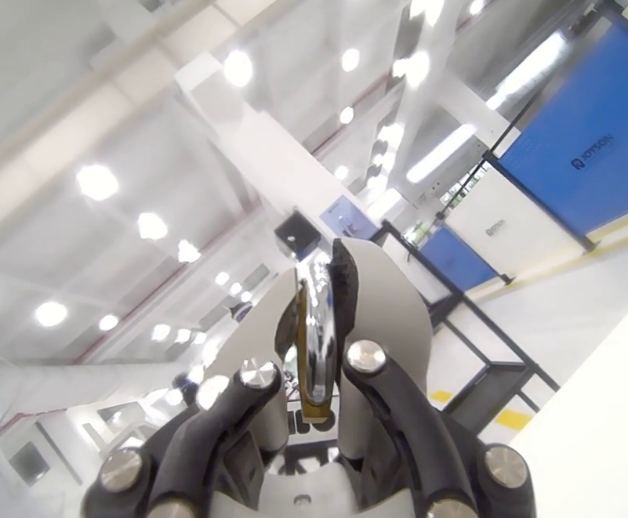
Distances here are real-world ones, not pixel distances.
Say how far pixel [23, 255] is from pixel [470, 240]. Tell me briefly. I get 395cm.
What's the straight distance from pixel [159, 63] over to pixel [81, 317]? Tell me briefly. Around 279cm, point to point.
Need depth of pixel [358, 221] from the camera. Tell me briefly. Somewhere near 238cm.
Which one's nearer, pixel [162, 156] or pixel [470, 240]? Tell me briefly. Pixel [162, 156] is closer to the camera.
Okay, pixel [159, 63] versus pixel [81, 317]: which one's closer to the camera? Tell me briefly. Pixel [159, 63], by the look of it.
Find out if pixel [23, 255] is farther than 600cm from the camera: No.
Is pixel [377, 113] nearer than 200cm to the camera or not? No.
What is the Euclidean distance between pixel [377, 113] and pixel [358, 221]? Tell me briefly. Around 276cm.
